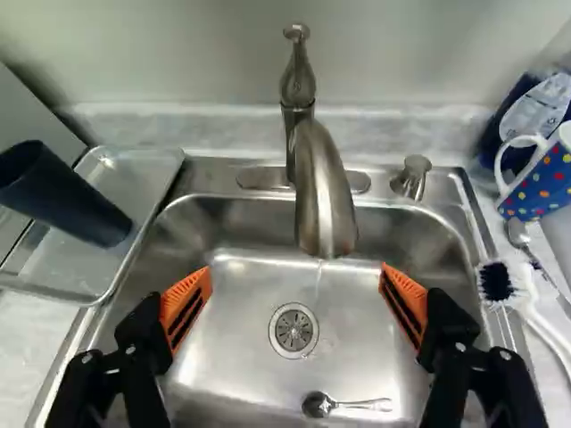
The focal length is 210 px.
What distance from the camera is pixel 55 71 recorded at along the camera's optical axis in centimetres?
39.0

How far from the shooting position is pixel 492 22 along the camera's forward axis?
0.267 m

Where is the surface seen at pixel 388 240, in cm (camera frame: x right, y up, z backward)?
(19.9, -3.9, -44.6)

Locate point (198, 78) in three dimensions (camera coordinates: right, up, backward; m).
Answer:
(-0.170, 0.257, -0.381)

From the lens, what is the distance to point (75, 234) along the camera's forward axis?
1.033 ft

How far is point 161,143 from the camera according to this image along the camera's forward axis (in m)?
0.481

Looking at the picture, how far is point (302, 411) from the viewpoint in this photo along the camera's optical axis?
0.309 meters

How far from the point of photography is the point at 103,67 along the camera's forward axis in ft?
1.239

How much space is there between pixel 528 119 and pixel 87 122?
0.800 metres

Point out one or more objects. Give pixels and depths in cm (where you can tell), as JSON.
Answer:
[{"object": "spoon", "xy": [343, 406], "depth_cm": 30.8}, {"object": "faucet", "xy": [322, 192], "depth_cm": 15.9}, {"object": "dark cup", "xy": [66, 193], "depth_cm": 27.8}, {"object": "polka-dot mug", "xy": [542, 182]}, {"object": "white brush", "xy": [500, 283], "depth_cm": 26.1}, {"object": "sink", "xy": [240, 356]}]

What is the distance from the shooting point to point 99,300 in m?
0.308

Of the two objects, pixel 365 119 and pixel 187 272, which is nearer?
pixel 365 119

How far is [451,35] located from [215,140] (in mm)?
433

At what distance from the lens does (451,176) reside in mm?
406

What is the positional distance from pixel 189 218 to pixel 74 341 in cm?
25.9

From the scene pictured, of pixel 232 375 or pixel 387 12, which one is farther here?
pixel 232 375

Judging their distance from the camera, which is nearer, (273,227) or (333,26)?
(333,26)

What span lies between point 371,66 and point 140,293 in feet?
1.798
